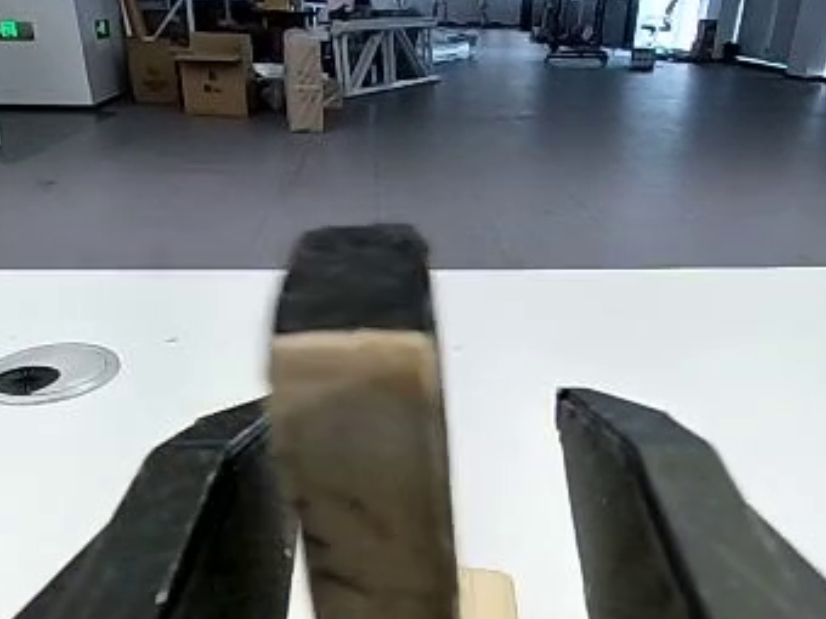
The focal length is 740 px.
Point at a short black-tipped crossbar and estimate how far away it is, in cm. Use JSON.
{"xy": [368, 542], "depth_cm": 6.3}
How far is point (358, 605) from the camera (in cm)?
6.6
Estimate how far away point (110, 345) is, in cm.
36.1
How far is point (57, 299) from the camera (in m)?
0.406
